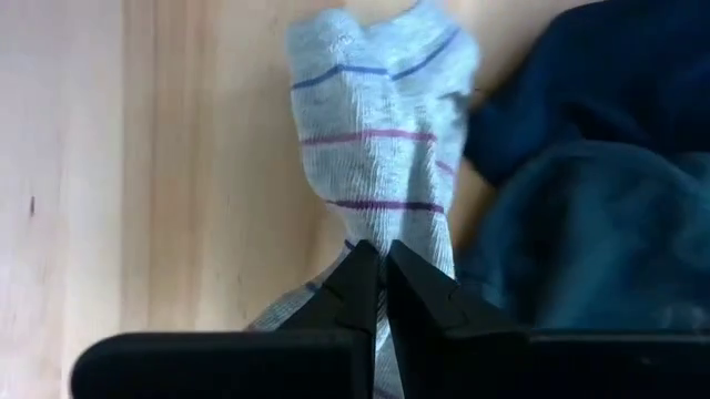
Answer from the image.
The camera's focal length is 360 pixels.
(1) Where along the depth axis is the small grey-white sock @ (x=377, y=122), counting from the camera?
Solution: 11.1 centimeters from the camera.
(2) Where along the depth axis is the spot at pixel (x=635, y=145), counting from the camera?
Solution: 13.7 centimeters from the camera.
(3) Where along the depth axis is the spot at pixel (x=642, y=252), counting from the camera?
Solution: 13.4 centimeters from the camera.
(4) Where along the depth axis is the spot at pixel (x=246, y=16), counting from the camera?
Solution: 12.5 centimeters from the camera.
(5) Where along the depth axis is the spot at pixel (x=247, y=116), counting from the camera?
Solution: 12.8 centimeters from the camera.
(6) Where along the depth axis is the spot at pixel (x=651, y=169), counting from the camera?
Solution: 12.8 centimeters from the camera.
